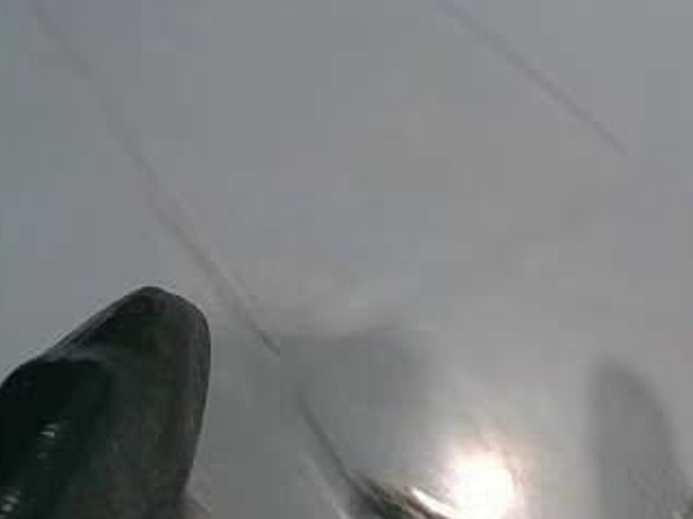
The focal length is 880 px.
Q1. how far away is the spot at pixel (546, 428) from the spot at pixel (283, 398)
[cm] Roughly is fine.
A1. About 5 cm

Q2. Please report how much more distance separates the camera from the spot at pixel (546, 428) than from the spot at pixel (107, 370). [cm] Roughly is fine.
A2. About 8 cm

Q3. What's the as-the-crow-flies distance from the spot at pixel (107, 370) to the spot at pixel (118, 122)? [cm] Roughly is fine.
A3. About 15 cm

Q4. At what distance from the camera does the spot at pixel (416, 100) appear? [cm] Roughly is fine.
A4. About 24 cm

Q5. Which is at a greater distance from the camera, the spot at pixel (118, 122) or the spot at pixel (533, 311)?
A5. The spot at pixel (118, 122)

Q6. I need to know which of the spot at pixel (283, 398) and the spot at pixel (528, 133) is farther from the camera.
A6. The spot at pixel (528, 133)

